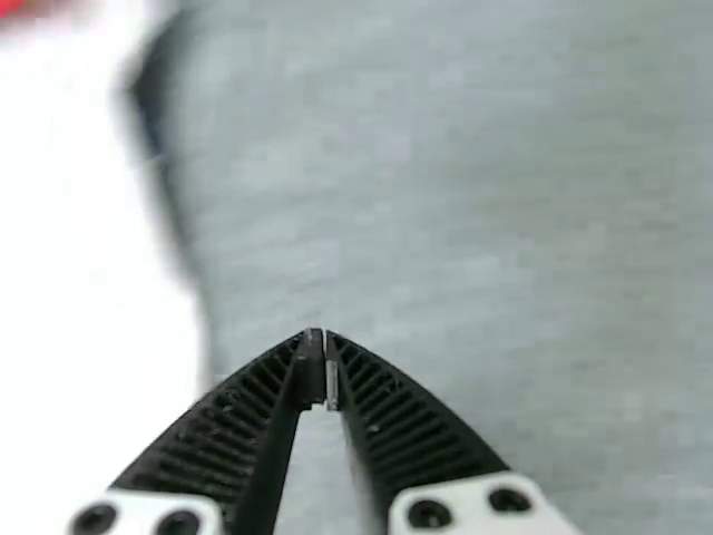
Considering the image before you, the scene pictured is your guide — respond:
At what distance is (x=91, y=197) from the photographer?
0.200 meters

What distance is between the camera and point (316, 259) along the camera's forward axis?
0.208 metres

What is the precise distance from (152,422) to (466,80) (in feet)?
0.644

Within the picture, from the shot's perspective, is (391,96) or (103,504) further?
(391,96)

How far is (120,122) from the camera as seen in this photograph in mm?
197

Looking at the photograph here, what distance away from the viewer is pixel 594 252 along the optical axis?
213 mm

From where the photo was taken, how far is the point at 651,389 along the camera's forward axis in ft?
0.752

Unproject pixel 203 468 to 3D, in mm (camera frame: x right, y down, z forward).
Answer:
(-23, 34, 83)

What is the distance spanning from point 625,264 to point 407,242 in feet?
0.306

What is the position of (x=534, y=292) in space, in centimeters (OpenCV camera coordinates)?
(8.1, 1.4, 21.6)

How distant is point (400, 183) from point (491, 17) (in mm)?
70

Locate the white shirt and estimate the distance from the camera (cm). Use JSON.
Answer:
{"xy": [78, 290], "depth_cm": 20.9}

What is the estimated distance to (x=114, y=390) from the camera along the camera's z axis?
0.222m

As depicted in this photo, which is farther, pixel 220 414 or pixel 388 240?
pixel 388 240

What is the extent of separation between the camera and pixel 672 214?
0.690ft

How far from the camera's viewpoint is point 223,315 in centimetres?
21.6

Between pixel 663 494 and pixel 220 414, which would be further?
pixel 663 494

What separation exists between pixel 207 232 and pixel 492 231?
0.117m
